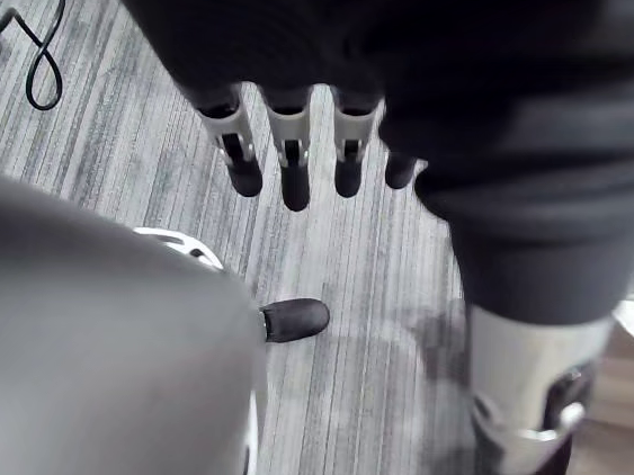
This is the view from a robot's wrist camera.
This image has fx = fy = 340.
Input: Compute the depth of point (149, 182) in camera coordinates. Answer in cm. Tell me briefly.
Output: Along the camera's viewing axis, point (149, 182) is 59.9 cm out.
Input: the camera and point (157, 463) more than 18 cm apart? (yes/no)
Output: No.
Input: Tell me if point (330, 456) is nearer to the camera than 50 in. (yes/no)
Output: Yes.
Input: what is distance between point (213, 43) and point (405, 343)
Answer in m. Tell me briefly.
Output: The distance of point (213, 43) from point (405, 343) is about 0.592 m.
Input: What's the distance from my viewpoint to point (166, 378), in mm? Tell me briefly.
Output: Point (166, 378) is at a depth of 131 mm.
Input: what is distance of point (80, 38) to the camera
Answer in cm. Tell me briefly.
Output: Measured from the camera, point (80, 38) is 65.4 cm away.
